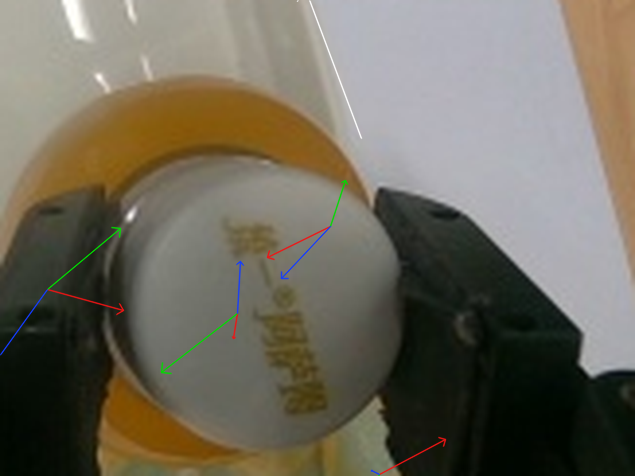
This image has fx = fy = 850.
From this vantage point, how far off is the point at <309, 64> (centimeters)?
32.2 centimeters

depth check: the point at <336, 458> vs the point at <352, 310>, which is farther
the point at <336, 458>

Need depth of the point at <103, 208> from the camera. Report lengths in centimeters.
10.9 centimeters

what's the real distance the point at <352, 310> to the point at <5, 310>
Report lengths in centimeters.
3.7 centimeters

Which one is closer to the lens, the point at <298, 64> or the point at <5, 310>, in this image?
the point at <5, 310>

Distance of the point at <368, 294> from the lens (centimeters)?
9.4 centimeters

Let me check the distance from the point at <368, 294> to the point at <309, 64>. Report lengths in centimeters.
23.8 centimeters

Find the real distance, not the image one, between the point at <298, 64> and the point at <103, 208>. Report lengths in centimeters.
22.8 centimeters

